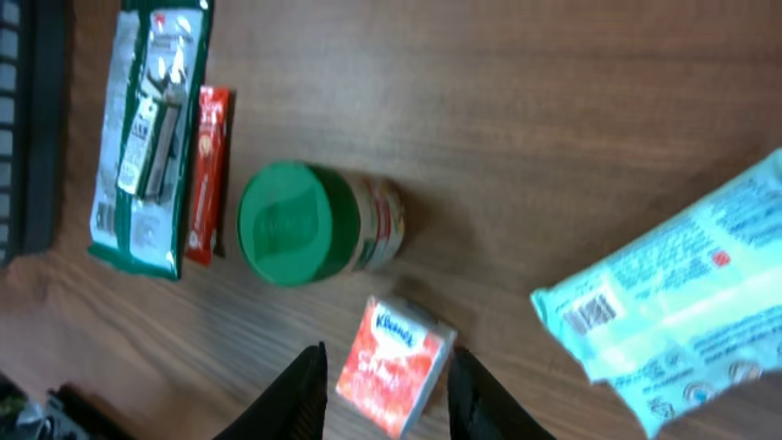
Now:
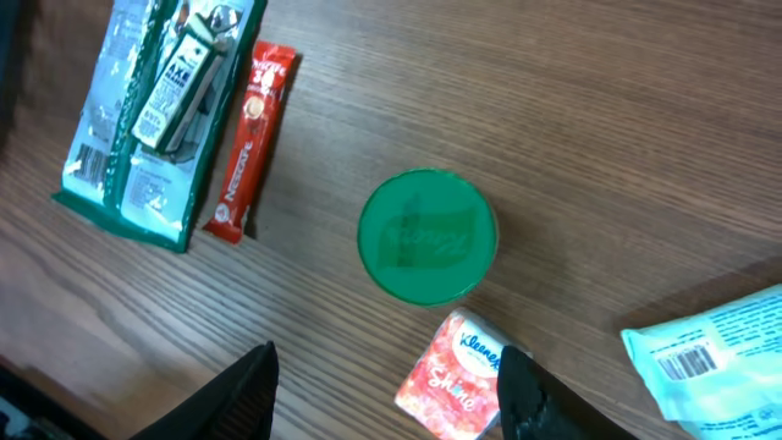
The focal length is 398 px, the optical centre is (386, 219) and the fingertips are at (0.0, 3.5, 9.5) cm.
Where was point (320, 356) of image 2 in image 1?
[284, 356]
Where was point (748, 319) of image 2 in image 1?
[642, 256]
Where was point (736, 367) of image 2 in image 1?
[635, 311]
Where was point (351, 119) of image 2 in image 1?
[279, 137]
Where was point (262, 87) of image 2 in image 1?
[208, 126]
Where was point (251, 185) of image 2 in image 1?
[212, 211]
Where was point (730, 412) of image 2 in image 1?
[635, 361]
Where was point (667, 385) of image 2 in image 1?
[579, 342]
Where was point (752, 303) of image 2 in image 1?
[647, 238]
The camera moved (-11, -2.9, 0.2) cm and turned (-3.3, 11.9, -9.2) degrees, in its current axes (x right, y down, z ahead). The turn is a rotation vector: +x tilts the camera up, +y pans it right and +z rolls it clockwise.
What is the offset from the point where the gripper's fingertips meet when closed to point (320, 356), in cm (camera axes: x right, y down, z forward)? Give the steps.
Same point in image 1: (284, 356)
Lens distortion: small
Corrected for the turn = (284, 356) rotated by (3.3, -11.9, 9.2) degrees = (172, 315)
Shift in x = 172 − 320 = -148 px
Pixels from centre = 172 − 386 = -214 px
Depth = (focal length × move right − pixels from centre × move ahead) / shift = (398 × (-11) − (-214) × 0.2) / (-148) = (-4378 − (-42.8)) / (-148) = -4335.2 / (-148) = 29.3 cm
Right of the camera = (x − centre x) × depth / focal length = (320 − 386) × 29.3 / 398 = -4.9 cm
Down from the camera = (y − centre y) × depth / focal length = (356 − 219) × 29.3 / 398 = 10.1 cm
From the fingertips = (right, down, depth) − fingertips = (-4.9, 10.1, 29.3) − (0.0, 3.5, 9.5) = (-4.9, 6.6, 19.8) cm
Would the fingertips close on that exact spot? no
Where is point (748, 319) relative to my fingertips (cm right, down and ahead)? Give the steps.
Same point in image 1: (642, 256)
Lens distortion: small
Corrected for the turn = (642, 256) rotated by (3.3, -11.9, 9.2) degrees = (531, 261)
Shift in x = 531 − 748 = -217 px
Pixels from centre = 531 − 386 = 145 px
Depth = (focal length × move right − pixels from centre × move ahead) / shift = (398 × (-11) − 145 × 0.2) / (-217) = (-4378 − 29) / (-217) = -4407 / (-217) = 20.3 cm
Right of the camera ≈ 18.7 cm
Down from the camera ≈ 5.2 cm
From the fingertips = (right, down, depth) − fingertips = (18.7, 5.2, 20.3) − (0.0, 3.5, 9.5) = (18.7, 1.7, 10.8) cm
Would the fingertips close on that exact spot? no
